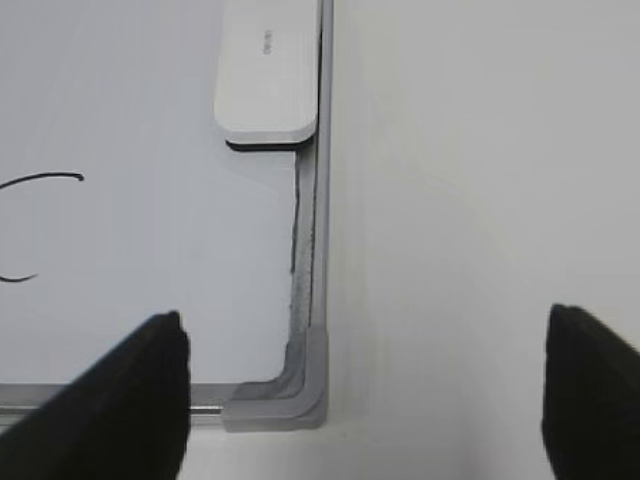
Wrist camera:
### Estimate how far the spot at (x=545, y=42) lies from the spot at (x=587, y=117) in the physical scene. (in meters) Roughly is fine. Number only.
0.08

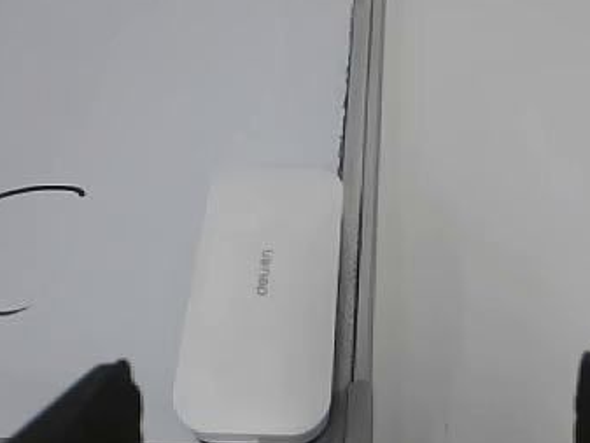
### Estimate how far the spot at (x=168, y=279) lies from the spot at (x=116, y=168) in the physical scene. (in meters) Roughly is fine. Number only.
0.07

